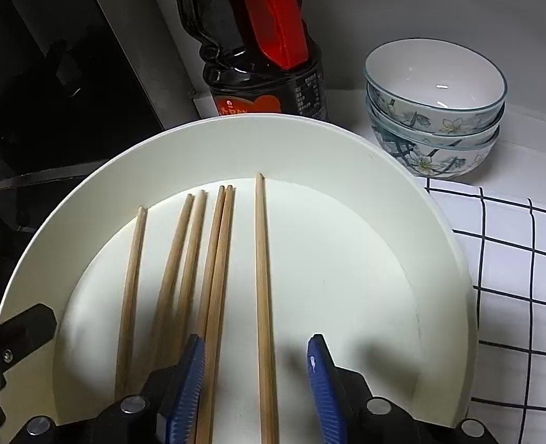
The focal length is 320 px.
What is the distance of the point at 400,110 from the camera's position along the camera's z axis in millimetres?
206

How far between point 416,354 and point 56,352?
259mm

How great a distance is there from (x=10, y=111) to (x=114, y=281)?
0.357 metres

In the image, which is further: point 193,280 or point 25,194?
point 25,194

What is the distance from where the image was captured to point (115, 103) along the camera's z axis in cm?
30.6

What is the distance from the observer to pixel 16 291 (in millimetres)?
182

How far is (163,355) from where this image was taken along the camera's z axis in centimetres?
18.3

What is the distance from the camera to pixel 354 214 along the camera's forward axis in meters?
0.222

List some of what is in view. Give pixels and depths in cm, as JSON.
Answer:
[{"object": "white plate", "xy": [45, 229], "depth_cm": 20.9}, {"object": "dark soy sauce bottle", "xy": [253, 31], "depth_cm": 21.4}]

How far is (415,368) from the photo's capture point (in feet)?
0.495

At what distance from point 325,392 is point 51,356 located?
0.226 m

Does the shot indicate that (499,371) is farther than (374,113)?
No

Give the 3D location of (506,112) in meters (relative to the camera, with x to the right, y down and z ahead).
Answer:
(0.250, -0.130, 0.265)

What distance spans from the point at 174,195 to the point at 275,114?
0.375ft

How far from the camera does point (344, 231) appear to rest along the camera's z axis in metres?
0.217

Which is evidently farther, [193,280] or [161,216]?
[161,216]

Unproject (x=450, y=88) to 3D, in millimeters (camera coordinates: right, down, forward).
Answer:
(149, -118, 225)

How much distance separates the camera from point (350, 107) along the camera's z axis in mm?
320
